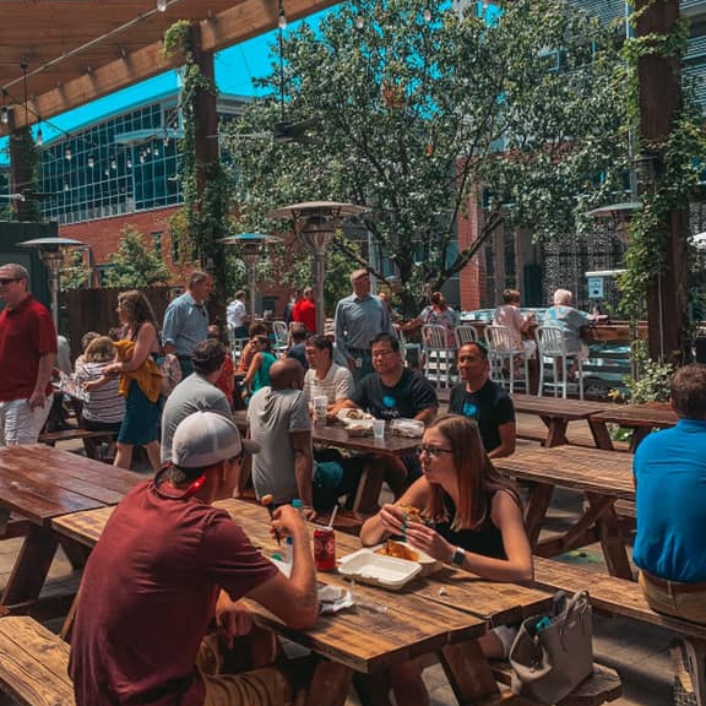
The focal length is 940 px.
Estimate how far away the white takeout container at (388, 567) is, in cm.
265.8
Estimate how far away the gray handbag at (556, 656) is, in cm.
247.1
